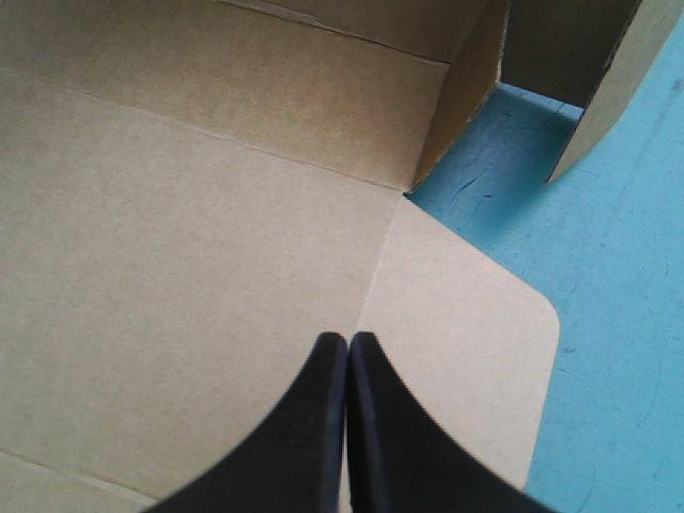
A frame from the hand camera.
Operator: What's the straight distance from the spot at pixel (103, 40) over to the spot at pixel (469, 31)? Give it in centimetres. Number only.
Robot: 21.9
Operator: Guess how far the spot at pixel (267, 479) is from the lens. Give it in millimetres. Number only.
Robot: 65
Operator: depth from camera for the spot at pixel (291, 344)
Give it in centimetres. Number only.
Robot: 26.5
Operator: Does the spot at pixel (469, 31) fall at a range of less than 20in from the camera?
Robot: Yes.
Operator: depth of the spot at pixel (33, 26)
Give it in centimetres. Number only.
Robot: 32.3
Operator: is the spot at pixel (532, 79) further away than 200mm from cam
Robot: Yes.
